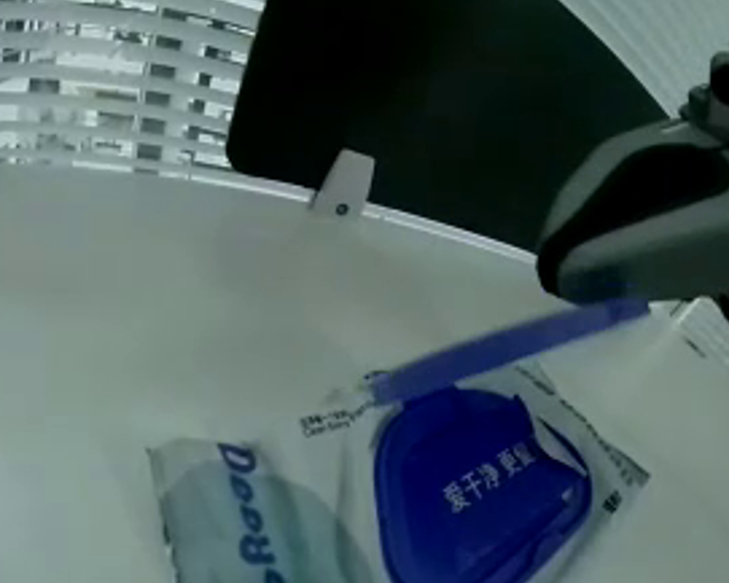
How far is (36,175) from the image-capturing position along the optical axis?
0.257 metres

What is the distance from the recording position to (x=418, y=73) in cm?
32.6

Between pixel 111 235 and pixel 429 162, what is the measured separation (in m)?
0.264

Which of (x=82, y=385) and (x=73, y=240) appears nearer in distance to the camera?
(x=82, y=385)

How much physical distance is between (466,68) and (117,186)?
289mm

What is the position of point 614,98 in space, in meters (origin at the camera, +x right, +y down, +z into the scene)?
(0.267, -0.224, 0.412)

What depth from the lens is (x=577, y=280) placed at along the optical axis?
144mm

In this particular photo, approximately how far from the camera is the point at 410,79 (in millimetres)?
326

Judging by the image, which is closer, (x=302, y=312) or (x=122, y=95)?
(x=302, y=312)

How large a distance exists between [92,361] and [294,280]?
12.7 centimetres

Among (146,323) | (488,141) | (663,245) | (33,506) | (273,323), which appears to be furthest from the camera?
(488,141)

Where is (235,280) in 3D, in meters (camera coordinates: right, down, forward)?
(-0.072, -0.008, 0.226)

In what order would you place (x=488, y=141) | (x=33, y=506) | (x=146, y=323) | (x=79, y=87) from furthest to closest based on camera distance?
1. (x=488, y=141)
2. (x=79, y=87)
3. (x=146, y=323)
4. (x=33, y=506)

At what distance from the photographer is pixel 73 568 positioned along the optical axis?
0.076 metres

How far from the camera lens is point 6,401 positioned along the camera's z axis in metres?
0.110

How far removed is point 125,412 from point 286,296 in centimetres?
11.7

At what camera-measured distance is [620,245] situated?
5.38 inches

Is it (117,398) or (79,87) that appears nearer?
(117,398)

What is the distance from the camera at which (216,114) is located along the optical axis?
0.987ft

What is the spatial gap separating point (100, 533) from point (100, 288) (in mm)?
130

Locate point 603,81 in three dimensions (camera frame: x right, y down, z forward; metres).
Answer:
(0.245, -0.232, 0.396)

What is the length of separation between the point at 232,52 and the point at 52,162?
158 millimetres

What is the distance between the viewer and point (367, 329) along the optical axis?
233 mm
